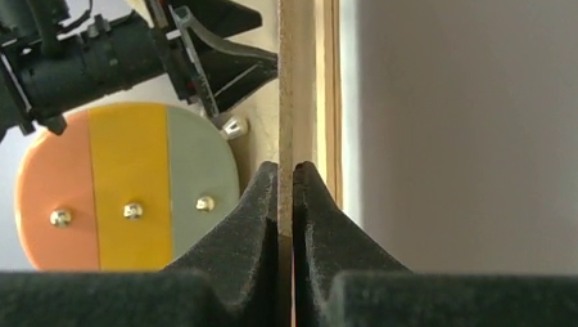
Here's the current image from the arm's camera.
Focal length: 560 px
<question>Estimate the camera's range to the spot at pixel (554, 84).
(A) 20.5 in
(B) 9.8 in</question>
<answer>(B)</answer>
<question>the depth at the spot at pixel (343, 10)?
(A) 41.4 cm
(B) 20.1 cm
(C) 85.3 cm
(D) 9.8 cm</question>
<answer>(A)</answer>
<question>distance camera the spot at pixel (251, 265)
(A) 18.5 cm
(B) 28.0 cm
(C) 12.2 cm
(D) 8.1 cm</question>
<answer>(D)</answer>
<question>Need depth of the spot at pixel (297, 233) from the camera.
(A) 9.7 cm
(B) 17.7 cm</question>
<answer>(A)</answer>
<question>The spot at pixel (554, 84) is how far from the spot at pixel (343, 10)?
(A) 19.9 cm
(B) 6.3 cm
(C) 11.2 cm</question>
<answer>(A)</answer>
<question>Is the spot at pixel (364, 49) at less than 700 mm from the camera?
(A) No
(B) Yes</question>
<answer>(B)</answer>
